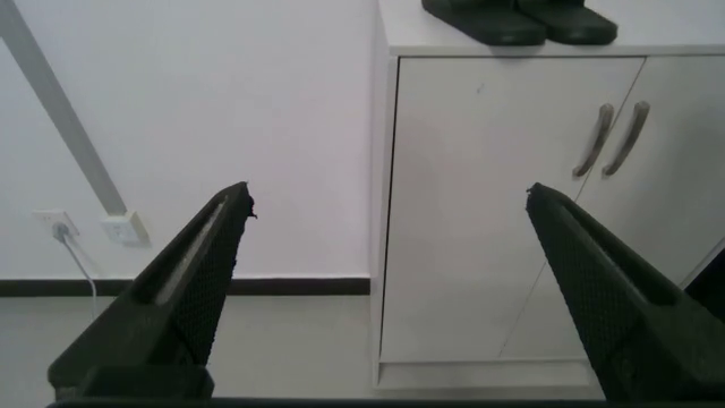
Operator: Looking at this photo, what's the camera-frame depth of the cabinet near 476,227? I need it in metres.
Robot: 0.475 m
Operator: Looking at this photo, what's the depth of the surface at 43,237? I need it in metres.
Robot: 0.805 m
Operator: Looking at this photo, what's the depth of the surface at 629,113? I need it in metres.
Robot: 0.381 m
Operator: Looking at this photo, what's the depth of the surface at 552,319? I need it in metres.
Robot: 0.637 m
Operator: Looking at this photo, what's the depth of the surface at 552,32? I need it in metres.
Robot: 0.333 m
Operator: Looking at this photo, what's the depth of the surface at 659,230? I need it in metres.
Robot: 0.493 m
